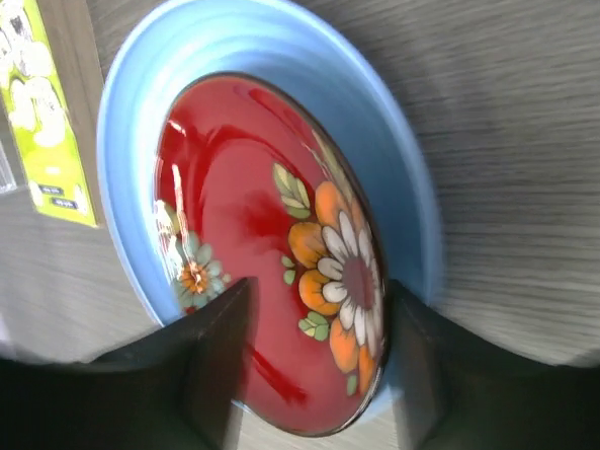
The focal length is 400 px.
Input: Along the horizontal axis, is the gripper to the left of the green illustrated booklet near (x=30, y=85)?
Output: No.
Input: Which way, up or down in the image, would the red plate near (x=259, y=197) have to slide to end up at the blue plate near (x=261, y=35)?
Output: up
Input: To avoid a collision with the red plate near (x=259, y=197), should the gripper sidestep left or right?
Output: right
Input: If the blue plate near (x=261, y=35) were picked up and set down at the green illustrated booklet near (x=30, y=85), which way would it have moved across the image: left or right?
Output: left
